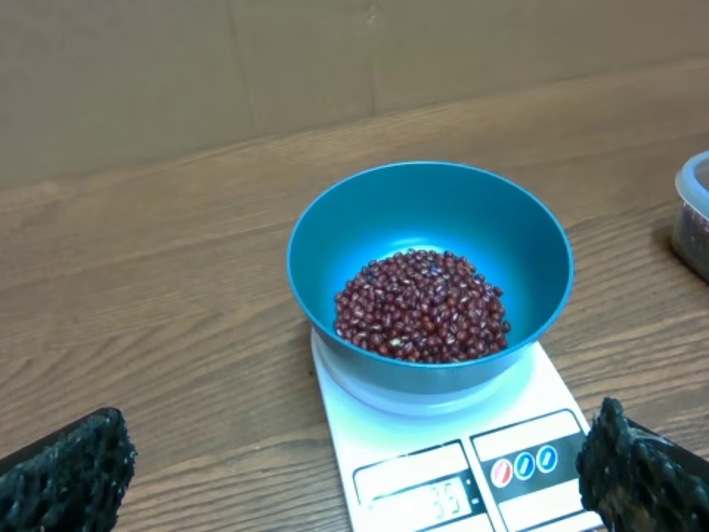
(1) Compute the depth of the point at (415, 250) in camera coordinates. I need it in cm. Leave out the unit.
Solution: 36.5
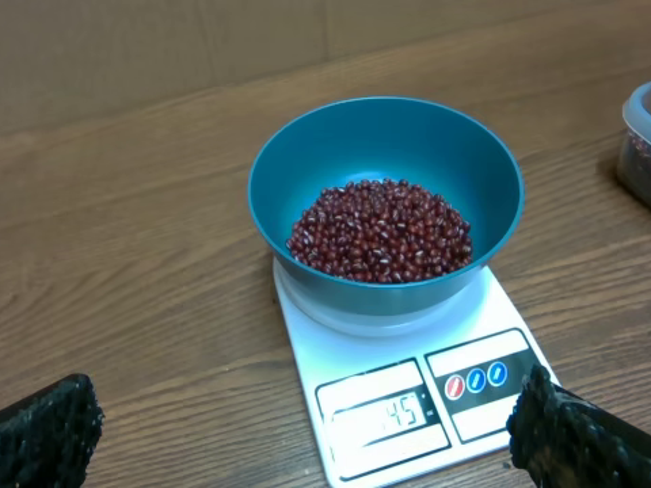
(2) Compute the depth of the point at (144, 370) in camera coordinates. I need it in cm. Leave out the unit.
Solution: 31.3
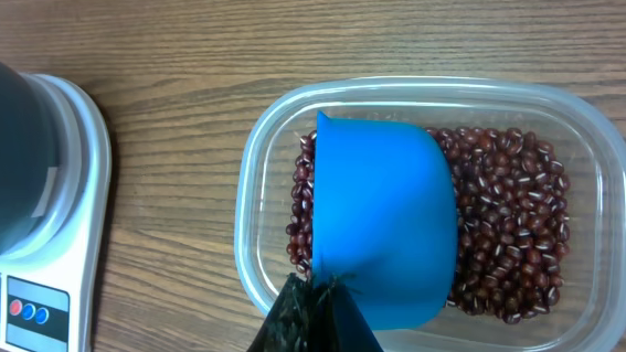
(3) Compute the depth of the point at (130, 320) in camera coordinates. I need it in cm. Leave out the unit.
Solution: 27.8
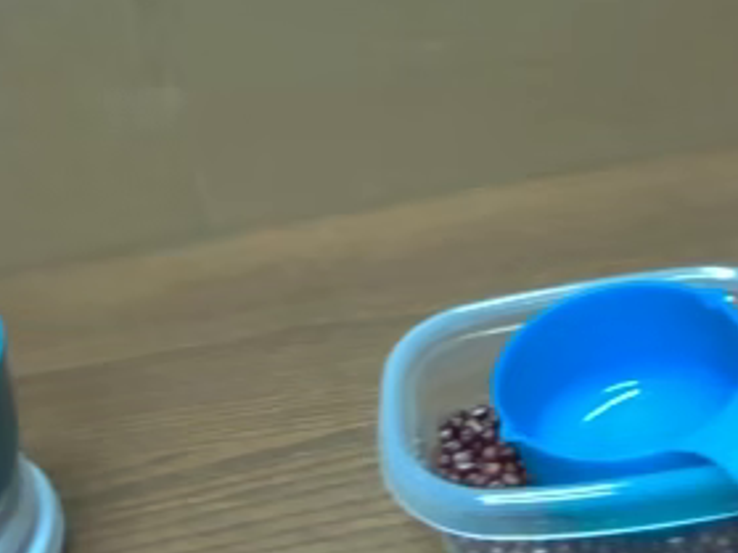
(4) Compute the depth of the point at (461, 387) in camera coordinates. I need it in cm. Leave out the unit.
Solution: 35.0
